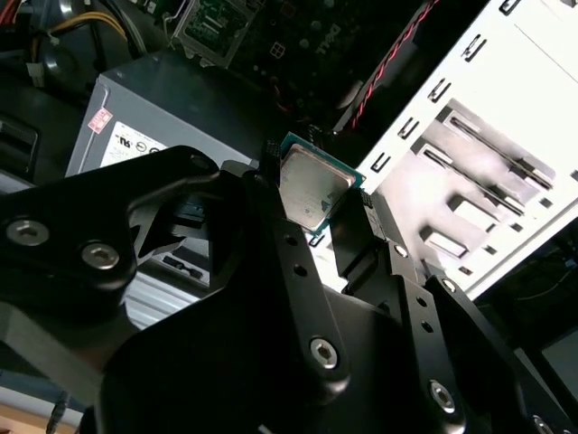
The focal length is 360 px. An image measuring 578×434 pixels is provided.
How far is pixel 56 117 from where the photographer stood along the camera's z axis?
0.305 meters

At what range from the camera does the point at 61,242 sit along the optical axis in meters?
0.064

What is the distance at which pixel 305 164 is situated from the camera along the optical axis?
0.146 meters

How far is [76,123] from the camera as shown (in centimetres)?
31.4

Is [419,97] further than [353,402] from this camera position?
Yes

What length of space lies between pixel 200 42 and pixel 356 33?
129 mm

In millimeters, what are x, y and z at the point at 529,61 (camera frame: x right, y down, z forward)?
(224, -143, 327)

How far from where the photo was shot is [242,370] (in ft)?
0.210

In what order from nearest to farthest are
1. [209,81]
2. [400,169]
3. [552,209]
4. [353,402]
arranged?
1. [353,402]
2. [209,81]
3. [400,169]
4. [552,209]

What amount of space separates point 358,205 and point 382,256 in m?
0.029

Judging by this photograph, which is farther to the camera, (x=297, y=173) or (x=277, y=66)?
(x=277, y=66)

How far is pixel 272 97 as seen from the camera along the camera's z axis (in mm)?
329

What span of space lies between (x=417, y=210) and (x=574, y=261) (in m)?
0.982

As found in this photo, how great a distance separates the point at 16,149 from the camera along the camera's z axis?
0.205 m

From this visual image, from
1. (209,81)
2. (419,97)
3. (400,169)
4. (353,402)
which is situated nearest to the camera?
(353,402)

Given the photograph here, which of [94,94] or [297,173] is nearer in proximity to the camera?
[297,173]

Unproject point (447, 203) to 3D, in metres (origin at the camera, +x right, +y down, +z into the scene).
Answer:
(0.177, -0.012, 0.394)

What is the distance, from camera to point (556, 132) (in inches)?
14.20

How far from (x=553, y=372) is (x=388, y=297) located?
4.966 feet

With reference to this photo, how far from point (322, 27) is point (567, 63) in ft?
0.766

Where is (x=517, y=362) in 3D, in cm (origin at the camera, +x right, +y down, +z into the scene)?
(6.3, 4.0, 9.6)

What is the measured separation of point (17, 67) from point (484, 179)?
0.463 m

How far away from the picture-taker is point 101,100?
188mm
